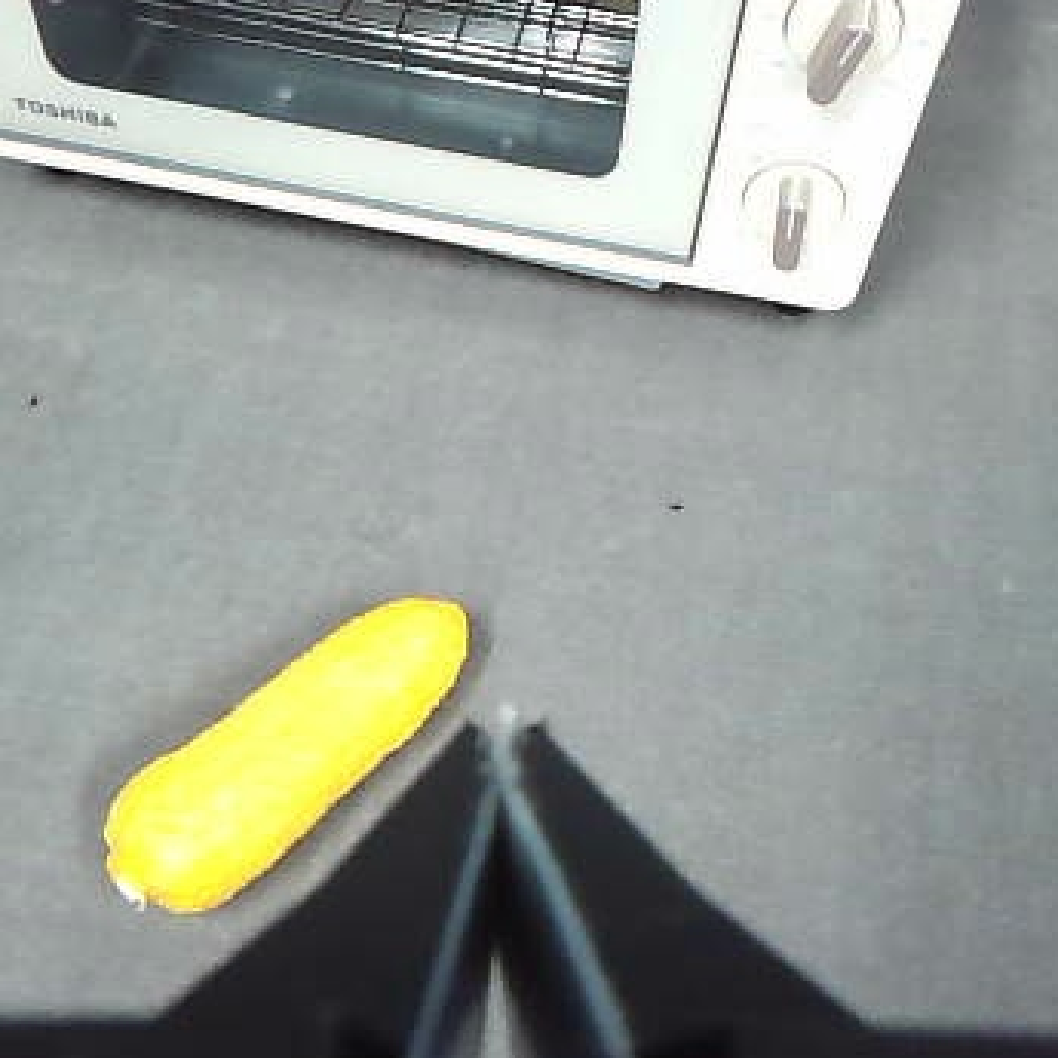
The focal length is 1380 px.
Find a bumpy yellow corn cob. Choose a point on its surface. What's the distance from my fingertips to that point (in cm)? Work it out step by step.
Where the fingertips would meet: at (510, 753), depth ≈ 13.4 cm
Bumpy yellow corn cob: at (283, 752), depth ≈ 41.0 cm
Forward = object depth − fingertip depth = 41.0 − 13.4 = 27.6 cm
Right of the fingertips ≈ -6.8 cm
Down from the fingertips ≈ 5.3 cm
Straight-line distance = √(forward² + right² + down²) = √(27.6² + (-6.8)² + 5.3²) = 28.9 cm
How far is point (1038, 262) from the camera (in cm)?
60.0
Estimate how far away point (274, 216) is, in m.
0.59
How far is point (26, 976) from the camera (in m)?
0.41
